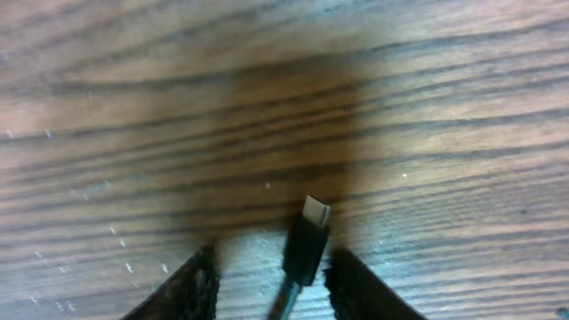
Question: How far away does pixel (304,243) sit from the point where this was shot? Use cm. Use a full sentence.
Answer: Pixel (304,243) sits 9.4 cm from the camera.

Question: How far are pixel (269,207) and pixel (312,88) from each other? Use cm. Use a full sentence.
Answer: From pixel (269,207) to pixel (312,88) it is 4.0 cm.

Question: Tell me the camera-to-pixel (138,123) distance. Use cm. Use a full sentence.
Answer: The range from the camera to pixel (138,123) is 8.6 cm.

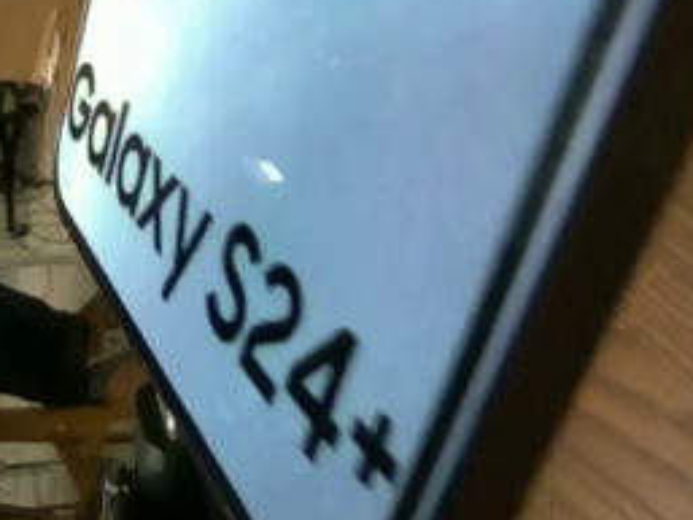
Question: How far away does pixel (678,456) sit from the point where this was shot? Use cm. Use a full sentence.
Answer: Pixel (678,456) sits 27.9 cm from the camera.

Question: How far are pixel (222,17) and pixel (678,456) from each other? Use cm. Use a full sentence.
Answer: From pixel (222,17) to pixel (678,456) it is 24.8 cm.

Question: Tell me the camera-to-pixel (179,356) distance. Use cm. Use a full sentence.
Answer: The range from the camera to pixel (179,356) is 6.8 cm.

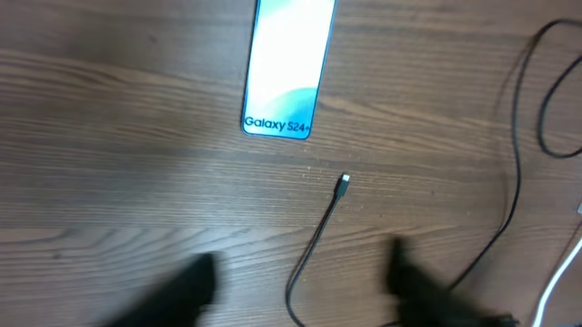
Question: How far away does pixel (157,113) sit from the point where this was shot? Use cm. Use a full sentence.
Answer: Pixel (157,113) sits 27.8 cm from the camera.

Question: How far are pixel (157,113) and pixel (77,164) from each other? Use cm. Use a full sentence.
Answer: From pixel (157,113) to pixel (77,164) it is 8.7 cm.

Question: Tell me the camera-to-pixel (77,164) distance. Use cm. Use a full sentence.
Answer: The range from the camera to pixel (77,164) is 27.1 cm.

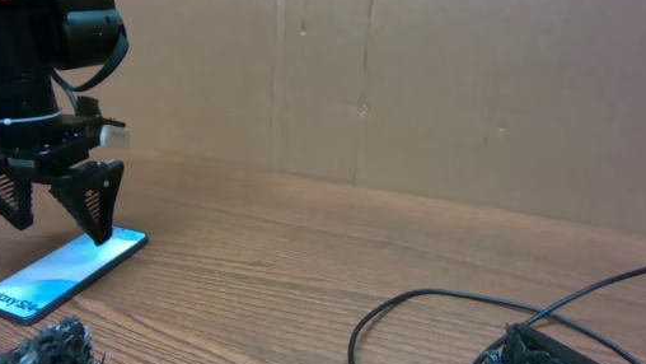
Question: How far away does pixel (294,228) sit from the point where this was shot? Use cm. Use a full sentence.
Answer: Pixel (294,228) sits 52.3 cm from the camera.

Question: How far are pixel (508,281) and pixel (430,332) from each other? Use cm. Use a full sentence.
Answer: From pixel (508,281) to pixel (430,332) it is 12.6 cm.

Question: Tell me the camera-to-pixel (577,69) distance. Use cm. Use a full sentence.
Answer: The range from the camera to pixel (577,69) is 51.3 cm.

